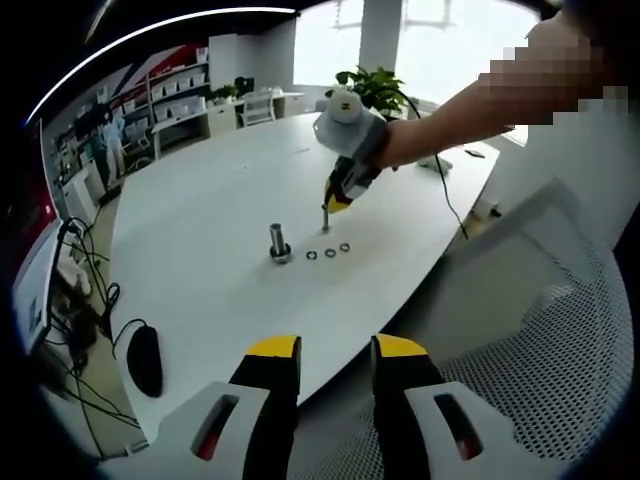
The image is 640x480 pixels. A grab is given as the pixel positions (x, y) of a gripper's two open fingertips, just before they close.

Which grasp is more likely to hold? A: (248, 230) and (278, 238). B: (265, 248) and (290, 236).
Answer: B

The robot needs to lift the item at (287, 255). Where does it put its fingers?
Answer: [[261, 251], [295, 234]]

